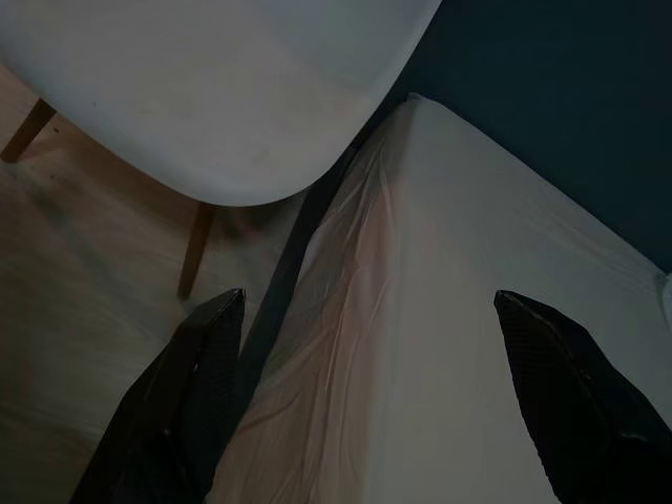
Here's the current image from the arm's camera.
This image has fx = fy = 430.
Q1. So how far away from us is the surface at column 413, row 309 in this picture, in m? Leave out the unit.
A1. 0.449

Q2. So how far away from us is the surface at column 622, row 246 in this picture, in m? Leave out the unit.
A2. 0.870

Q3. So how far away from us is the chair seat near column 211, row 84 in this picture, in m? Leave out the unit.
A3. 0.472

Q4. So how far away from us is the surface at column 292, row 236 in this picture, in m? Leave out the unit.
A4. 0.914

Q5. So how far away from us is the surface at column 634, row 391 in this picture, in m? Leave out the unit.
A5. 0.073

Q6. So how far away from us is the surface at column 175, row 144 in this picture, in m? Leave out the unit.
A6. 0.419

